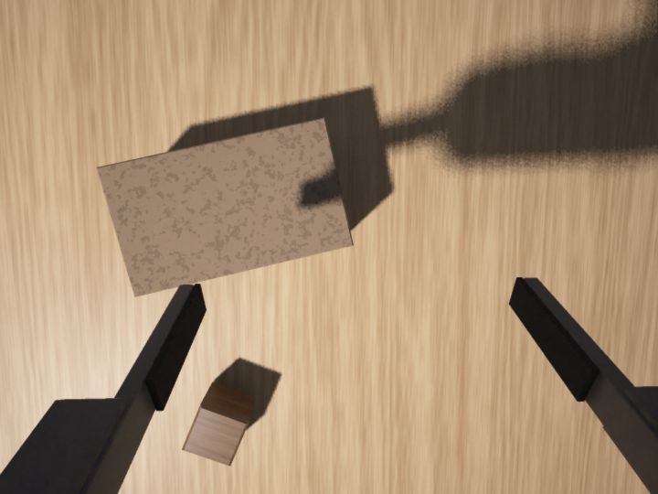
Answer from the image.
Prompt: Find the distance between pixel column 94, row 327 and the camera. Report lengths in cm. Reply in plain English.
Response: The depth is 22.3 centimeters.

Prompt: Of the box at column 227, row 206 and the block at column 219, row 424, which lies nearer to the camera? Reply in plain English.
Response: Going with the box.

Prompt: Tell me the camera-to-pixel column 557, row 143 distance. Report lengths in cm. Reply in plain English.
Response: 23.2 centimeters or so.

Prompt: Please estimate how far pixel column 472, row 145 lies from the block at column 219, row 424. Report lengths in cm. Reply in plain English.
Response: ~22.5 centimeters

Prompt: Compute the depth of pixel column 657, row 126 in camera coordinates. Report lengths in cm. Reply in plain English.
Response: Around 23.6 centimeters.

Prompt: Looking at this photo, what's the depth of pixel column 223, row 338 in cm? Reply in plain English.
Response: About 22.9 centimeters from the camera.

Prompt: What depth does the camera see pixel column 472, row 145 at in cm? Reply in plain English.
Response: About 22.9 centimeters from the camera.

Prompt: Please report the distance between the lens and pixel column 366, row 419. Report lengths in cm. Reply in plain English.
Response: I'd say 24.1 centimeters.

